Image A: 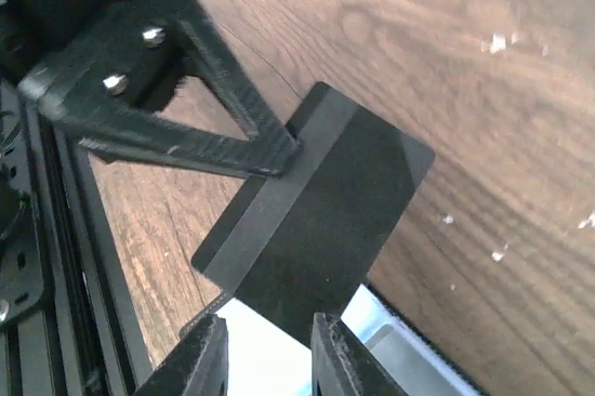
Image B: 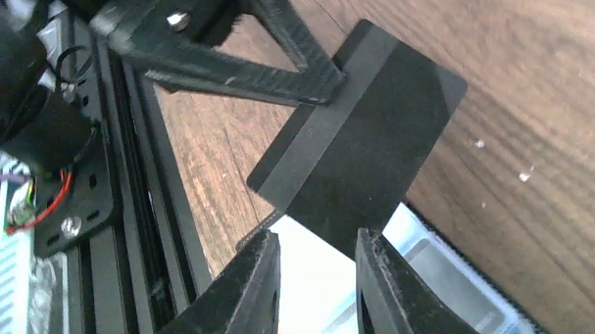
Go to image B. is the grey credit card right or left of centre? right
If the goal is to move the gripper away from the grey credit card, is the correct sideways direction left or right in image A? left
